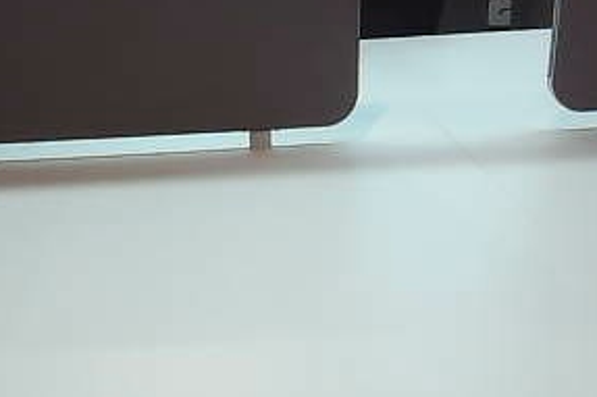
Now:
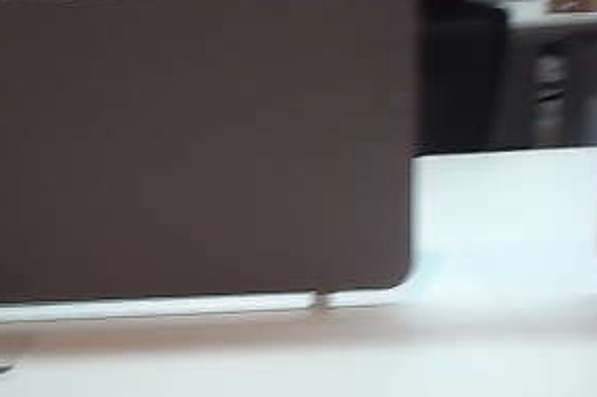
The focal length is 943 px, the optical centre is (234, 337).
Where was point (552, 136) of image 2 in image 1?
hidden
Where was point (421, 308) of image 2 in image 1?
[363, 145]
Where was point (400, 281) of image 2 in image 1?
[342, 117]
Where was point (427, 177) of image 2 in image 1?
[373, 55]
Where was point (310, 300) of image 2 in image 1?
[249, 139]
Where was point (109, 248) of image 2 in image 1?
[34, 79]
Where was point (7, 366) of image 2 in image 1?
out of view
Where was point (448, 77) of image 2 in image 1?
out of view
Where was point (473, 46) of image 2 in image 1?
out of view
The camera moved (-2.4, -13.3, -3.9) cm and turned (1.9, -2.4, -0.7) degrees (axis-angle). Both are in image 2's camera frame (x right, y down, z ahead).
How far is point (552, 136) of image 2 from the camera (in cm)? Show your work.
Match in image 1: hidden, so can't triangulate
Estimated depth ≈ 385.4 cm
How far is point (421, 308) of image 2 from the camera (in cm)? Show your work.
Match in image 1: (363, 145)
Lens distortion: small
Without the rotation = (363, 145) rotated by (-1.9, 2.4, 0.7) degrees = (405, 178)
Parallax in y = 178 − 308 = -130 px
Pixels from centre = 178 − 337 = -159 px
Depth = (focal length × move down − pixels from centre × move ahead) / parallax = (943 × (-13.3) − (-159) × (-3.9)) / (-130) = (-12541.9 − 620.1) / (-130) = -13162 / (-130) = 101.2 cm
